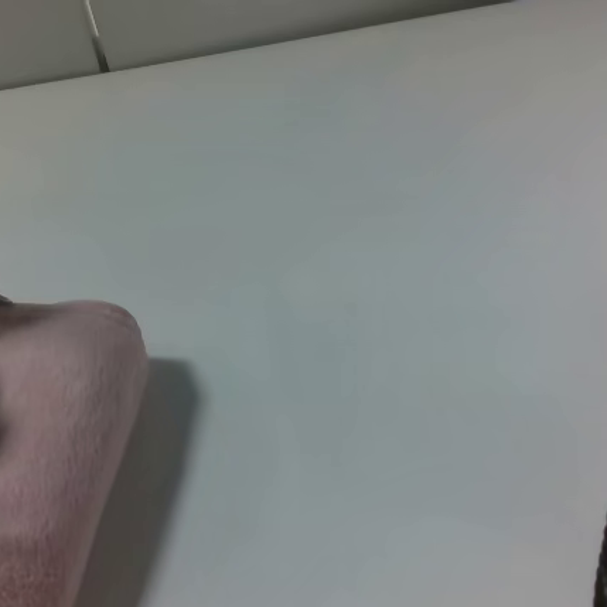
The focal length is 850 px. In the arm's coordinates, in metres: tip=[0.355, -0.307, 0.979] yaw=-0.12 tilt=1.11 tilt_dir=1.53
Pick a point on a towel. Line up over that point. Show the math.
Towel: at (29, 469)
Where the gripper would land: below the picture
Error right in the picture: about -0.117 m
Error up in the picture: about 0.138 m
Picture right, in the arm's axes = (cos(yaw), sin(yaw)) = (cos(-0.12), sin(-0.12)) = (0.993, -0.120)
Picture up, in the arm's axes = (-sin(yaw), cos(yaw)) = (0.120, 0.993)
Move = error right * picture right + error up * picture up = -0.117 * (0.993, -0.120) + 0.138 * (0.120, 0.993) = (-0.100, 0.151) m
New position = tip + move = (0.355, -0.307) + (-0.100, 0.151) = (0.255, -0.156) m
Distance to move = sqrt((-0.100)^2 + 0.151^2) = 0.181 m
Already lined up (within 0.02 m)? 0.181 >= 0.02, so no
